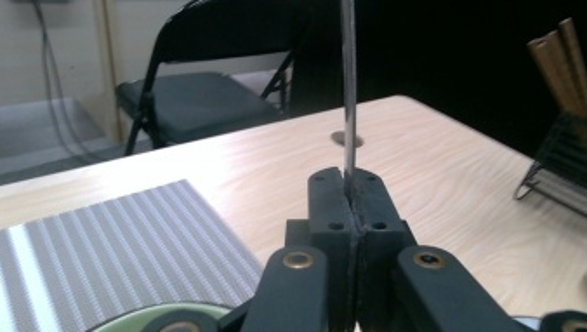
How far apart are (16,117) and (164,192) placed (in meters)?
1.650

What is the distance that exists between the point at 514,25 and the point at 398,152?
0.796 m

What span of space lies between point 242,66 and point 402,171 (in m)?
1.481

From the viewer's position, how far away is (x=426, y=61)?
1.328m

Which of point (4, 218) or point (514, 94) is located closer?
point (4, 218)

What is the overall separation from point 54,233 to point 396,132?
0.478 m

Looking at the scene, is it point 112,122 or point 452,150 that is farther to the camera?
point 112,122

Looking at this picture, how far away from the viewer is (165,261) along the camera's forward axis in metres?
0.325

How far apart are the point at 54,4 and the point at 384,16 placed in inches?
43.97

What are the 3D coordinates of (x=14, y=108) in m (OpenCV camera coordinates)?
(-1.230, -0.252, 1.700)

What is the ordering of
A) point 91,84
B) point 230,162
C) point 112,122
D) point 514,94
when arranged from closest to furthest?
point 230,162 → point 514,94 → point 91,84 → point 112,122

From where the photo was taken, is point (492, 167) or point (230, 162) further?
point (492, 167)

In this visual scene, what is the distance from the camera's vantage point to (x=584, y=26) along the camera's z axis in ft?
3.041

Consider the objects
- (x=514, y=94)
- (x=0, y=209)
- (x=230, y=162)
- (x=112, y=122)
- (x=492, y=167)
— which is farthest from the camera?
(x=112, y=122)

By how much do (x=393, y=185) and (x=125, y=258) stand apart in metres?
0.314

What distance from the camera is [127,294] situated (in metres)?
0.293

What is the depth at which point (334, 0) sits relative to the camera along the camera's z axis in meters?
1.481

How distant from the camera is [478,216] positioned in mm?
445

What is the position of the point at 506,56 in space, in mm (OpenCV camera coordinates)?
(631, -324, 1097)

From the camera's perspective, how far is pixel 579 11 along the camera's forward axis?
927 millimetres

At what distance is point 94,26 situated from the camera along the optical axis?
1.317 metres

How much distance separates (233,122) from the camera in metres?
1.042

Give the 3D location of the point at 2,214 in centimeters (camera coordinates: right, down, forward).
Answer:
(-26.0, 4.4, 34.3)
